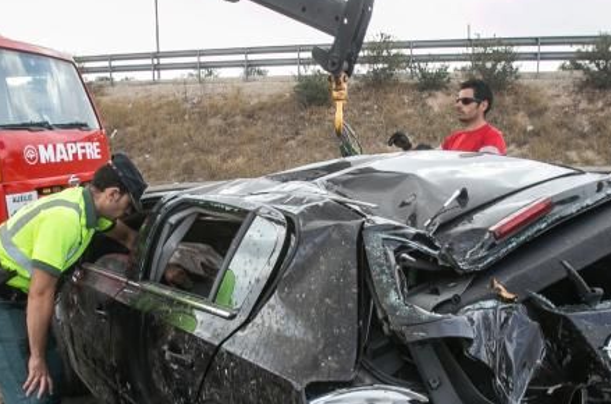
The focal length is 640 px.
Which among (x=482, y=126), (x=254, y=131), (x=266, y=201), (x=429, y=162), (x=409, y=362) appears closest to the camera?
(x=409, y=362)

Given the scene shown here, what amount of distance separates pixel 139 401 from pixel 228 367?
0.83 metres

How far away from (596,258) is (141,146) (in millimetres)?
15613

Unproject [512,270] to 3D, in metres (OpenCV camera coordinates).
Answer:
(0.66, 0.22, 2.03)

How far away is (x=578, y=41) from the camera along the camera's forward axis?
1716 cm

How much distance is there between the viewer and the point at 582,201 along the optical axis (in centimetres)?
237

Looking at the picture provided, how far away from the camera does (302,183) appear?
9.27 feet

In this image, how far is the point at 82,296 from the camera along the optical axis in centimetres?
327

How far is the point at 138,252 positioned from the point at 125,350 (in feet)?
1.51

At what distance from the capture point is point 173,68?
67.0 feet

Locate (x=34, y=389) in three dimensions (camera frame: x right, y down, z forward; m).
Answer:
(-1.20, 0.83, 2.78)

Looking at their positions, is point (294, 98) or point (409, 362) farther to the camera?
point (294, 98)

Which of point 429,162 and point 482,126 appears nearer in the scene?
point 429,162

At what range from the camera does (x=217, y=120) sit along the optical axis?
17.6 m

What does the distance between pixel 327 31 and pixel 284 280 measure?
157 inches

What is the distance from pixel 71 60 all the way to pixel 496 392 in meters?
5.53

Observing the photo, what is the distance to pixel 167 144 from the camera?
16.6 m

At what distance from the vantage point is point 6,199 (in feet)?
16.6

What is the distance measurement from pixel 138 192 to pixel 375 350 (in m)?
1.45

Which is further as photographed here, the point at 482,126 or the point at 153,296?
the point at 482,126

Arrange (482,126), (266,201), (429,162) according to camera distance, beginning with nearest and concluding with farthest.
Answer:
(266,201) < (429,162) < (482,126)

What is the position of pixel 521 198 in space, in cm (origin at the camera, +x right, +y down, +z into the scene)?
(81, 0, 244)

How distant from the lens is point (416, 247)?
2003 millimetres
